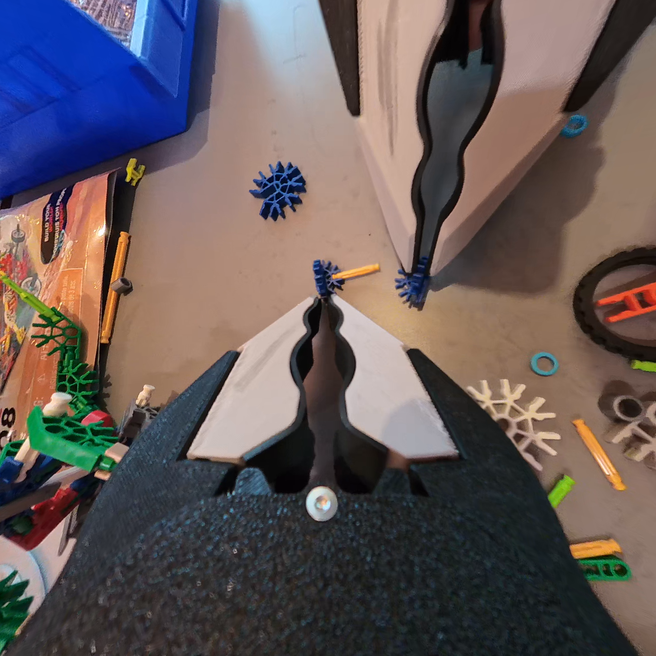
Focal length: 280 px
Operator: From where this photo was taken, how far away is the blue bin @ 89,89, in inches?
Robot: 7.1
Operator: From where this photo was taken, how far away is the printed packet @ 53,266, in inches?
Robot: 8.5
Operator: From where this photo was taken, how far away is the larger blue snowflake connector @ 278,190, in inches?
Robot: 6.7
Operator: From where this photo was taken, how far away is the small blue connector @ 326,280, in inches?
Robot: 6.1
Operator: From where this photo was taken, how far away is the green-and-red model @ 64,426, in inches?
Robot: 4.0
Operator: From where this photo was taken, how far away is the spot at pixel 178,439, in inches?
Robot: 2.6
